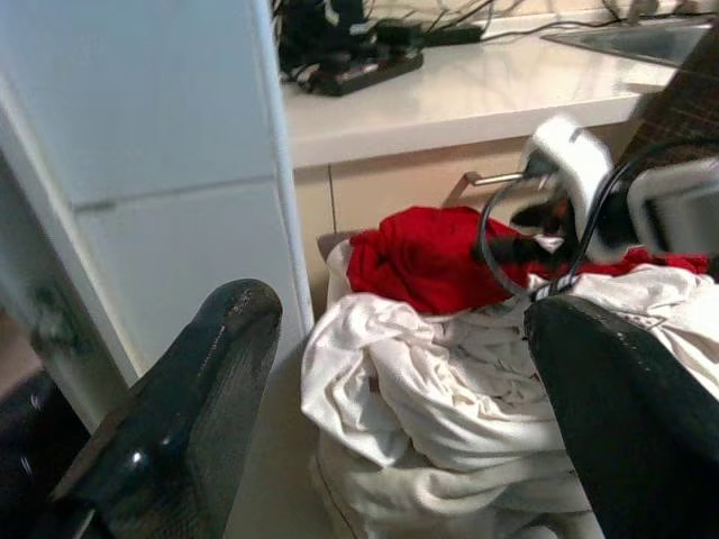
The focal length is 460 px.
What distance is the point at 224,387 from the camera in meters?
0.068

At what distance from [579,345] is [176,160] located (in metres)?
0.253

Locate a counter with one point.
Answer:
(472, 94)

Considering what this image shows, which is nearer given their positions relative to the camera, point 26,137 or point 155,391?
point 155,391

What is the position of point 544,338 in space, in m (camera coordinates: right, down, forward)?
(0.039, 0.015, 0.097)

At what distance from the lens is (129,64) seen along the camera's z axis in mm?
237

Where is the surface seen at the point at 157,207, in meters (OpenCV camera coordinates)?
(-0.127, -0.038, 0.283)

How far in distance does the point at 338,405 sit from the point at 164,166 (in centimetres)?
20.0

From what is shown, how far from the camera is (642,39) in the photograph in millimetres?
904

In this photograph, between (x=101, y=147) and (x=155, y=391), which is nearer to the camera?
(x=155, y=391)

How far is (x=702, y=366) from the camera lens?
1.163 feet

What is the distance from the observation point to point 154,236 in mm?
293

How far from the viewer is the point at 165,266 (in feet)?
1.007

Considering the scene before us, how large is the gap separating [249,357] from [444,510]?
0.267 metres

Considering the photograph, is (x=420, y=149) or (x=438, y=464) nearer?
(x=438, y=464)

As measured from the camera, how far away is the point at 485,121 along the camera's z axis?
0.622 meters

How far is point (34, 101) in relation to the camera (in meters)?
0.234

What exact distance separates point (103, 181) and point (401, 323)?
0.238 meters
